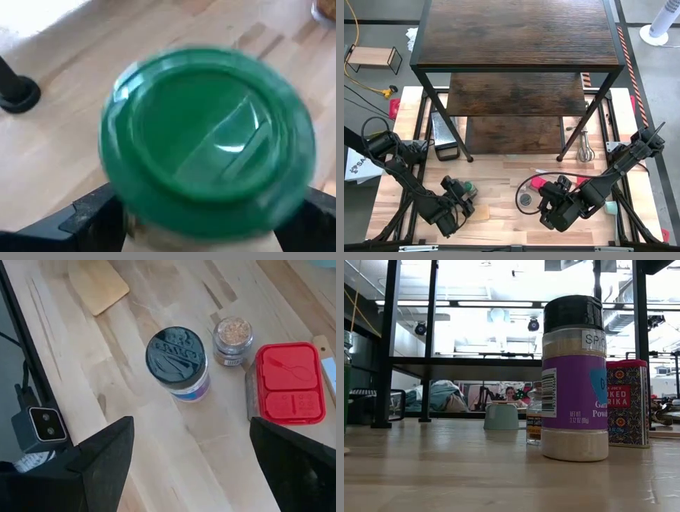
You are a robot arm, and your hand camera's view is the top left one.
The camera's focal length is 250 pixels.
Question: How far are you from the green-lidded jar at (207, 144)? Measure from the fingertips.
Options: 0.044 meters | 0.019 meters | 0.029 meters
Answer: 0.044 meters

